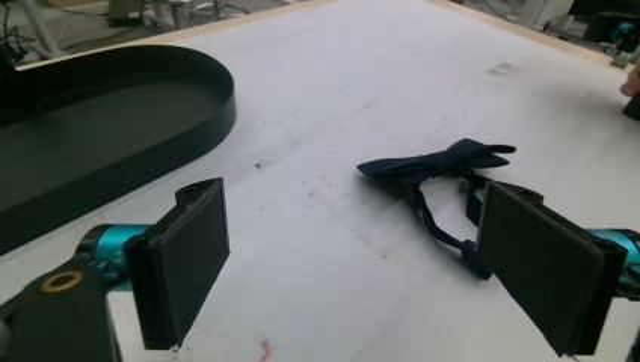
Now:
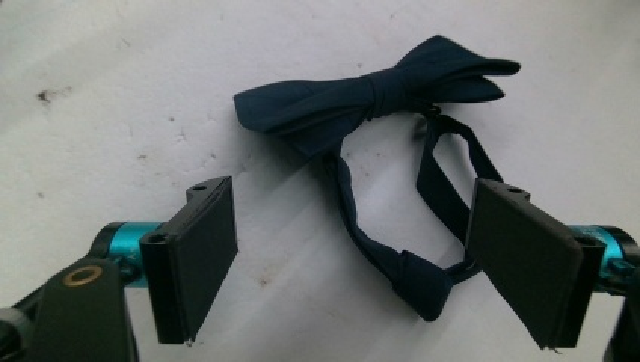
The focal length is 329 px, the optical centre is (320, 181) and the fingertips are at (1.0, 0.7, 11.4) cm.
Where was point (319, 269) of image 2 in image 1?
[415, 252]
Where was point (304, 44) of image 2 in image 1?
[388, 144]
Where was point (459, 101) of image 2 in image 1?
[484, 167]
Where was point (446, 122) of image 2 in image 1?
[479, 179]
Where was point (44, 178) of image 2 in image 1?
[263, 201]
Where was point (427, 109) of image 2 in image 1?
[466, 171]
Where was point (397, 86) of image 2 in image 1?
[448, 158]
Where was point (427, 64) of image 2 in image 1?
[462, 149]
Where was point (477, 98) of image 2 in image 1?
[494, 164]
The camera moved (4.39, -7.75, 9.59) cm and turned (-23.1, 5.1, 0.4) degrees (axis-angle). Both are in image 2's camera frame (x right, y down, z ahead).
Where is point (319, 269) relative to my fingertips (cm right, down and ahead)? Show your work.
Match in image 1: (415, 252)
Lens distortion: small
With the camera's turn undone = (415, 252) rotated by (23.1, -5.1, -0.4) degrees = (383, 117)
Disparity in y = 117 − 269 = -152 px
Pixels from centre = 117 − 181 = -64 px
Depth = (focal length × move down − pixels from centre × move ahead) ÷ disparity = (329 × (-7.75) − (-64) × 9.59) ÷ (-152) = (-2549.75 − (-613.76)) ÷ (-152) = -1935.99 ÷ (-152) = 12.7 cm
Right of the camera = (x − centre x) × depth ÷ focal length = (319 − 320) × 12.7 ÷ 329 = 0.0 cm
Down from the camera = (y − centre y) × depth ÷ focal length = (269 − 181) × 12.7 ÷ 329 = 3.4 cm
From the fingertips = (right, down, depth) − fingertips = (0.0, 3.4, 12.7) − (1.0, 0.7, 11.4) = (-1.0, 2.7, 1.3) cm
Between the fingers? no
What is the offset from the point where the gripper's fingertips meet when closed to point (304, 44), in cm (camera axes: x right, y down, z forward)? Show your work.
Match in image 1: (388, 144)
Lens distortion: small
With the camera's turn undone = (388, 144) rotated by (23.1, -5.1, -0.4) degrees = (364, -4)
Disparity in x = 364 − 304 = 60 px
Pixels from centre = 364 − 320 = 44 px
Depth = (focal length × move right − pixels from centre × move ahead) ÷ disparity = (329 × 4.39 − 44 × 9.59) ÷ 60 = (1444.31 − 421.96) ÷ 60 = 1022.35 ÷ 60 = 17.0 cm
Right of the camera = (x − centre x) × depth ÷ focal length = (304 − 320) × 17.0 ÷ 329 = -0.8 cm
Down from the camera = (y − centre y) × depth ÷ focal length = (44 − 181) × 17.0 ÷ 329 = -7.1 cm
From the fingertips = (right, down, depth) − fingertips = (-0.8, -7.1, 17.0) − (1.0, 0.7, 11.4) = (-1.8, -7.8, 5.6) cm
Between the fingers? no
